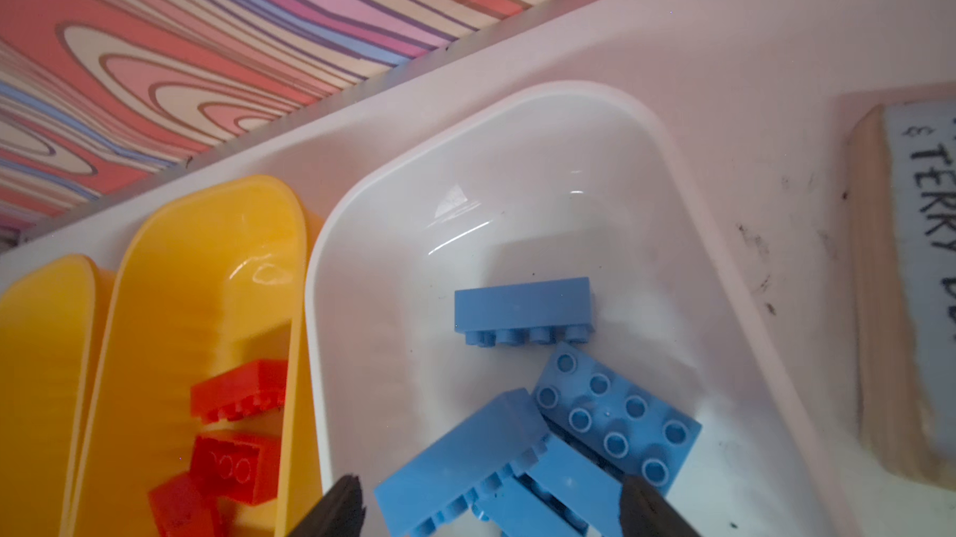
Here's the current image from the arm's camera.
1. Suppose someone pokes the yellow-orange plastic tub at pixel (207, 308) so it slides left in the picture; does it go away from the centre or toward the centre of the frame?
Away from the centre
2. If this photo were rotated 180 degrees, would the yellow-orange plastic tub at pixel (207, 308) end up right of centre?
Yes
